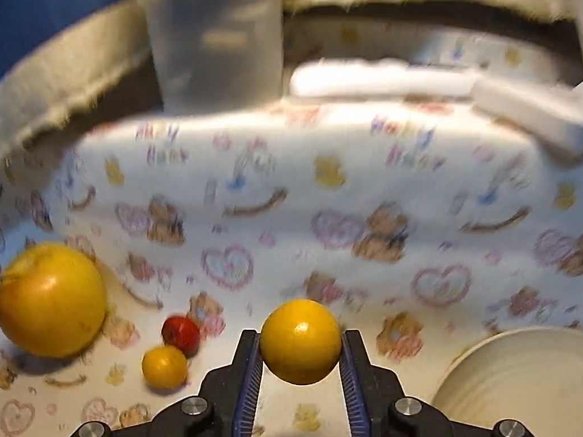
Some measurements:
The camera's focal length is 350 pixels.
### Would a person carrying the cream plate at (x=556, y=388) over to the small yellow fruit at (x=299, y=337) have to move it toward the right or the left side of the photo?
left

### Keeping the orange at (x=164, y=365) where it is, which way must the cream plate at (x=556, y=388) be moved to reach it, right or left?
left

### What is the camera-frame offset (left/right, up/down, forward/back) of the red fruit at (x=179, y=332) relative to the cream plate at (x=556, y=388)? Measure in inches. Use signs: + is right and down and forward.
[-9.4, -1.4, 1.8]

